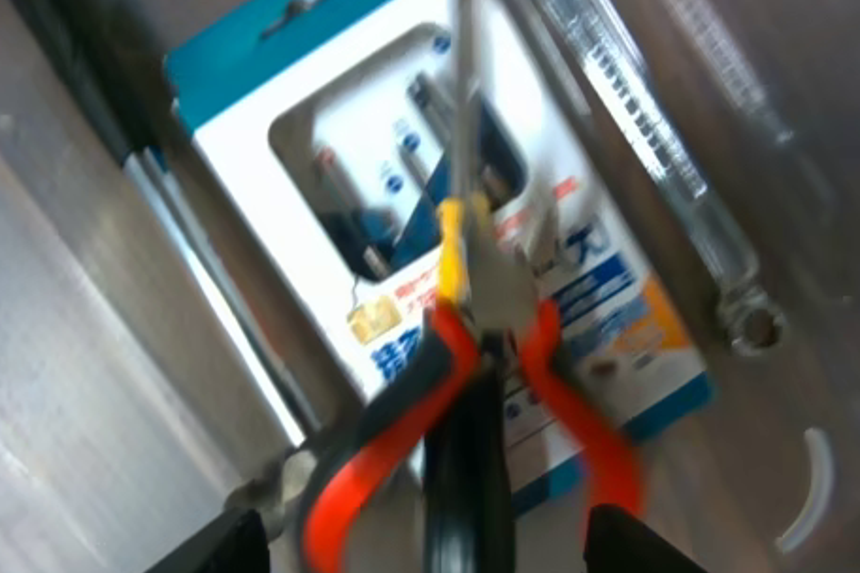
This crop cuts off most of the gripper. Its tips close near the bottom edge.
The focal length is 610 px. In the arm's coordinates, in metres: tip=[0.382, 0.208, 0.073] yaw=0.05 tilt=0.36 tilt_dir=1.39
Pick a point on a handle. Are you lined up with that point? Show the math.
Handle: pixel (413, 400)
Where the gripper would land: (391, 429)
Error right in the picture ~ 0.002 m
Error up in the picture ~ 0.019 m
Picture right, in the arm's axes = (cos(yaw), sin(yaw)) = (cos(0.05), sin(0.05)) = (0.999, 0.050)
Picture up, in the arm's axes = (-sin(yaw), cos(yaw)) = (-0.050, 0.999)
Move = error right * picture right + error up * picture up = 0.002 * (0.999, 0.050) + 0.019 * (-0.050, 0.999) = (0.001, 0.019) m
Target = tip + move = (0.382, 0.208) + (0.001, 0.019) = (0.383, 0.227) m
Distance to move = sqrt(0.001**2 + 0.019**2) = 0.019 m
Lined up (within 0.02 m)? 0.019 < 0.02, so yes
